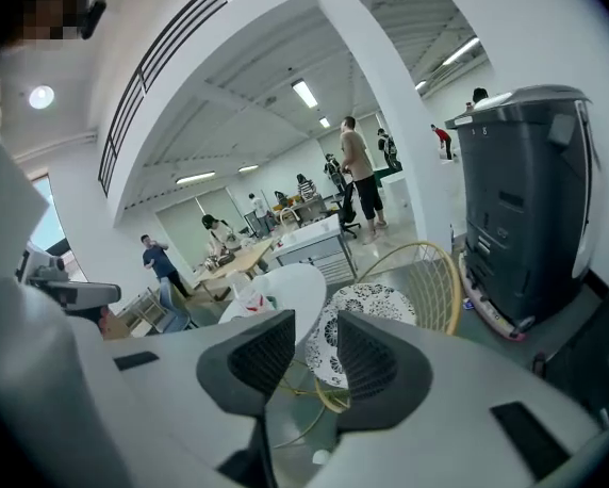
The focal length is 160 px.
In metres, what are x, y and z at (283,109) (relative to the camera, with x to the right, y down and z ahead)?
(-0.498, -2.908, 2.826)

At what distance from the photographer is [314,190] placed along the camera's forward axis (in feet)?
13.325

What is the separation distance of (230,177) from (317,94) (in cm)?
435.9

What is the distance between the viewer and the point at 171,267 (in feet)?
10.030

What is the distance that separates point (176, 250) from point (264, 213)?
3074 millimetres

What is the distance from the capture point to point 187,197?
455.0 centimetres

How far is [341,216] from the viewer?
2.706 meters

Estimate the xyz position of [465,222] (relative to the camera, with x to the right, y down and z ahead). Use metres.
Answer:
(1.966, -0.232, 1.422)

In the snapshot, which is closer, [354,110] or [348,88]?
[348,88]

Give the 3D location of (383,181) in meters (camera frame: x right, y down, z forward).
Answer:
(1.664, -1.301, 2.996)

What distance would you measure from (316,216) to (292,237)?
2.687 metres

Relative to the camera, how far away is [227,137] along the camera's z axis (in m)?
2.980

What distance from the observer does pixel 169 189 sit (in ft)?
12.450

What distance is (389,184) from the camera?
2.691 metres

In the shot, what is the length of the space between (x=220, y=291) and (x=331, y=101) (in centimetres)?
520.2

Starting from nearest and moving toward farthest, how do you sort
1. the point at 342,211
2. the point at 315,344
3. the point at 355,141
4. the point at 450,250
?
the point at 315,344 → the point at 450,250 → the point at 355,141 → the point at 342,211

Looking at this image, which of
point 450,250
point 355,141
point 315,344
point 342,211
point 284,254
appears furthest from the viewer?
point 342,211

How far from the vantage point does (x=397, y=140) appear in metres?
0.878

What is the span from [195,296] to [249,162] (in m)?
4.493

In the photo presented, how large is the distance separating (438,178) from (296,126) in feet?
15.177

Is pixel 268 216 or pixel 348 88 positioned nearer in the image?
pixel 348 88

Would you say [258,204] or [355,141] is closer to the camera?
[355,141]

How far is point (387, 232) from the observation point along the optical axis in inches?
94.07
